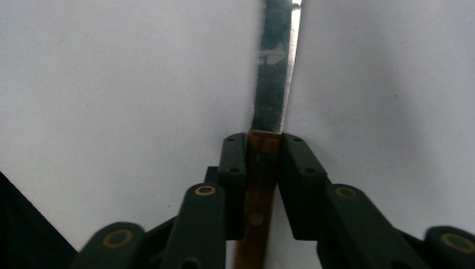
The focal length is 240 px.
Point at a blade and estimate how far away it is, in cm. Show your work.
Pixel: (278, 50)
Edge pixels: (259, 62), (292, 67)
Span in pixels = sqrt((292 - 259)^2 + (67 - 62)^2) = 33 px
Actual span: about 1.1 cm
Depth = focal length * actual span / span in pixels = 240 * 1.1 / 33 = 8.0 cm
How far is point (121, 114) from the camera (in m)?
0.099
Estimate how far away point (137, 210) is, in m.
0.109
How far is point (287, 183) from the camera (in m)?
0.077
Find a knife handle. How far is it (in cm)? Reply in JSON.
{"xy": [262, 140], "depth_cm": 8.1}
